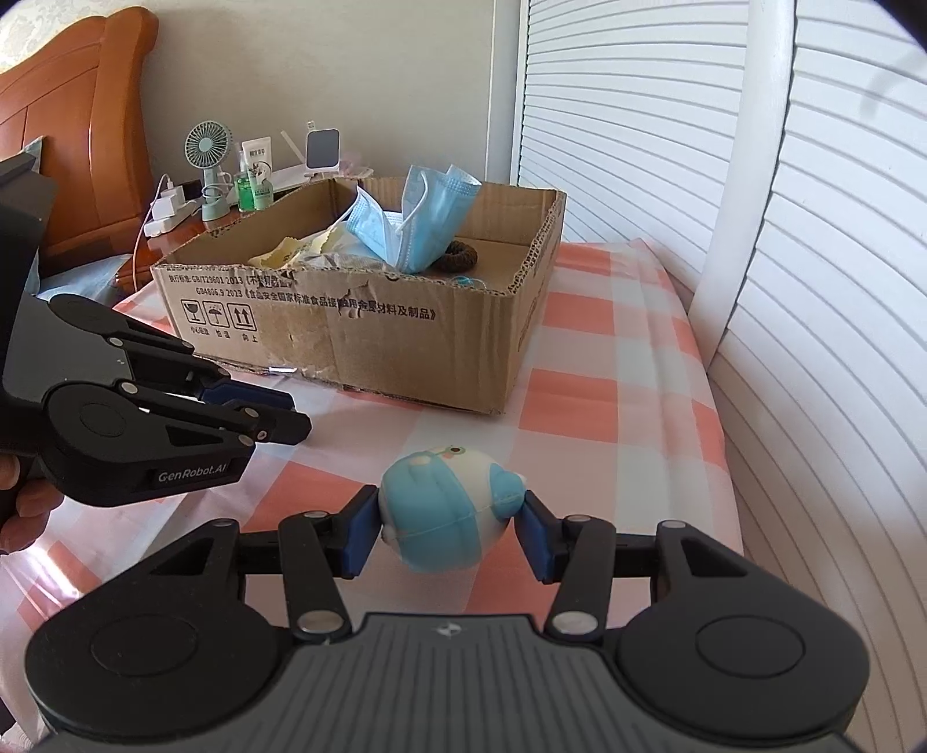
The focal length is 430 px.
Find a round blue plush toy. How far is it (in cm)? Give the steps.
Position in the image: (449, 503)
Edges: (404, 561), (478, 451)
Size in the image = sqrt((478 - 404)^2 + (561 - 451)^2) = 133 px
True size ≈ 4.4 cm
Depth = focal length * true size / size in the image = 430 * 4.4 / 133 = 14.2 cm
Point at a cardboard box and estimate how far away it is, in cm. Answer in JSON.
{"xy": [429, 338], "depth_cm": 21.2}
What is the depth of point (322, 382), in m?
0.261
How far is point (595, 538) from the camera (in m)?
0.092
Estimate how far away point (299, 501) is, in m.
0.199
